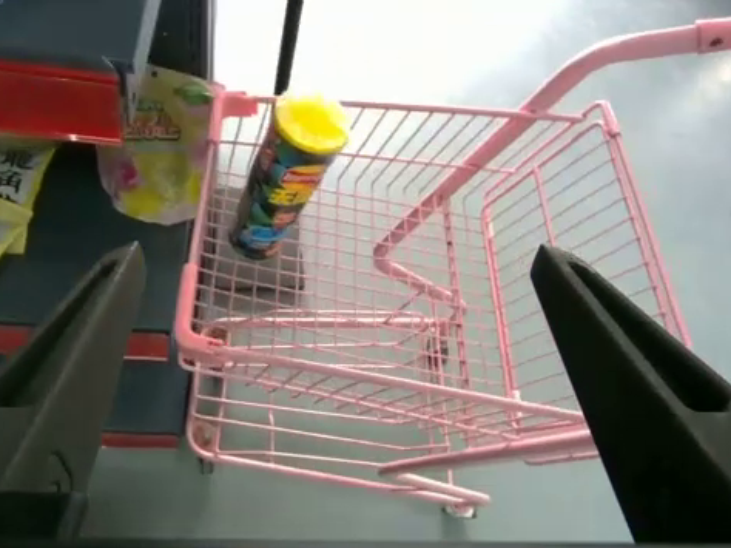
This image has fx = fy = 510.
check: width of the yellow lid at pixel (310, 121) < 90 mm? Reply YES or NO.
YES
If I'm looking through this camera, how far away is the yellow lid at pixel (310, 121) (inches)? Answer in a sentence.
In this image, the depth of the yellow lid at pixel (310, 121) is roughly 16.8 in.
